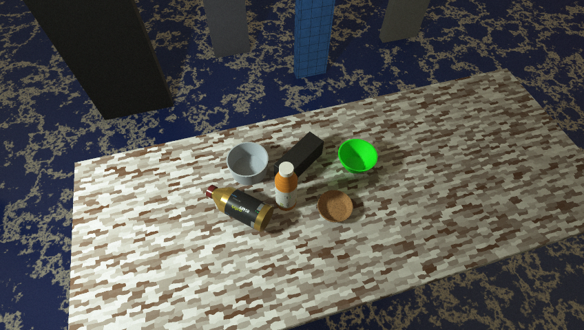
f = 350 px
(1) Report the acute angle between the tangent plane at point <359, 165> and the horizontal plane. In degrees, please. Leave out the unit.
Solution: 1
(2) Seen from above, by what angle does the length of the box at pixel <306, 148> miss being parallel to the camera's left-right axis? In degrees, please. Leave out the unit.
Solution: 49
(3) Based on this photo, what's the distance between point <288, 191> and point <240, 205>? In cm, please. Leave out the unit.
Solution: 11
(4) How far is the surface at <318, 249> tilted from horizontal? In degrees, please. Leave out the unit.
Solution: 0
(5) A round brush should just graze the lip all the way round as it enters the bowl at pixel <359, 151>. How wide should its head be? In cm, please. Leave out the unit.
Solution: 9
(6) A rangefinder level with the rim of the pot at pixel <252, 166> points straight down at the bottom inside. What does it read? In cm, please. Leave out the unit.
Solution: 5
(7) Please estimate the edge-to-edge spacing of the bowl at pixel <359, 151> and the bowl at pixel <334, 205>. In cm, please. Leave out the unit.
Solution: 5
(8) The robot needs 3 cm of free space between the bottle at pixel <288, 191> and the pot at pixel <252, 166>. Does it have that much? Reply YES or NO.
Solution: YES
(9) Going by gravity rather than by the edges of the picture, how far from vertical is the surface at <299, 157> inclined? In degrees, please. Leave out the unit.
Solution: 90
